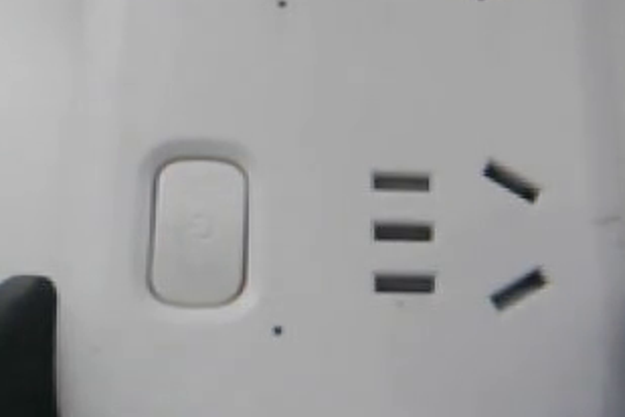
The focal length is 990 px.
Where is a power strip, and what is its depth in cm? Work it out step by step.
Location: (344, 294)
Opposite edges: (79, 99), (599, 99)
Span in pixels = 599 - 79 = 520 px
Actual span ≈ 6.7 cm
Distance = focal length * actual span / span in pixels = 990 * 6.7 / 520 = 12.8 cm
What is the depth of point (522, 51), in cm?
13.2
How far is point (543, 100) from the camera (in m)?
0.130
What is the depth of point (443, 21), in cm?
13.2
